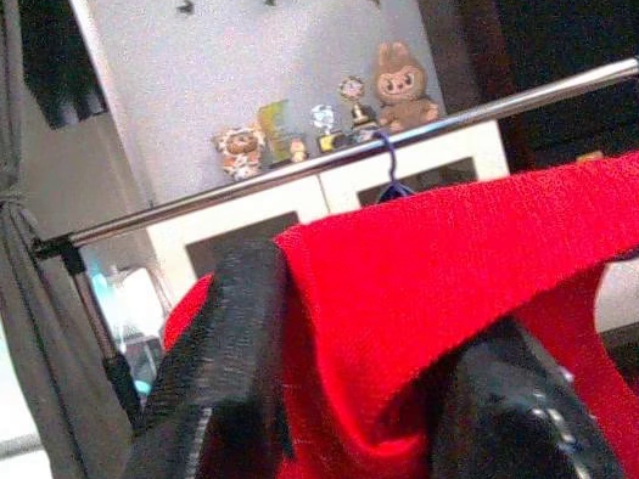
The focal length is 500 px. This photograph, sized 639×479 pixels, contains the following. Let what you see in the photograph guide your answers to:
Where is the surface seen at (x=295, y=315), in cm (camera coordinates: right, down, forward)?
(-0.4, 1.4, 8.9)

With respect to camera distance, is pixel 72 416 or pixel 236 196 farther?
pixel 72 416

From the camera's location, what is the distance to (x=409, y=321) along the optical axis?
70mm

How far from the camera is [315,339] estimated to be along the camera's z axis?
3.19 inches

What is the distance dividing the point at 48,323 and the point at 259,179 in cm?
73.1

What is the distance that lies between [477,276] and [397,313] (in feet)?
0.041

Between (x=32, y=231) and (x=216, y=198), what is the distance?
68.6 cm

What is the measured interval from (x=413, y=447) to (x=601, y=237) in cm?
3.8

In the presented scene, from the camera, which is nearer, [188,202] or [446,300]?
[446,300]

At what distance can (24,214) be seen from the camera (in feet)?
3.665

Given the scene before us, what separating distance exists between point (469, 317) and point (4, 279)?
4.061ft

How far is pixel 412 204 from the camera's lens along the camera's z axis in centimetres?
7.8

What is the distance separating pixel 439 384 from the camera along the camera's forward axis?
69 mm

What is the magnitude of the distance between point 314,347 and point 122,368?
0.739 m

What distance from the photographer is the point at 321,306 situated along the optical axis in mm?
80

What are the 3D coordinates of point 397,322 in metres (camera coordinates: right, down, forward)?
(0.011, 0.012, 0.071)

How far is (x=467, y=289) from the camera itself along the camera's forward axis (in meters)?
0.067

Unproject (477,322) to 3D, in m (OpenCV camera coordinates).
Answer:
(0.021, 0.011, 0.065)

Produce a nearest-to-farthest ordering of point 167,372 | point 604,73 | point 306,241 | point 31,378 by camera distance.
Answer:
point 167,372, point 306,241, point 604,73, point 31,378

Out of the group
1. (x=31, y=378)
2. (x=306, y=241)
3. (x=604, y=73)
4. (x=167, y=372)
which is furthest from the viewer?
(x=31, y=378)

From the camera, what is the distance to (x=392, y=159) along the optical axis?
675 millimetres

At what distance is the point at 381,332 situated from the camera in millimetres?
72
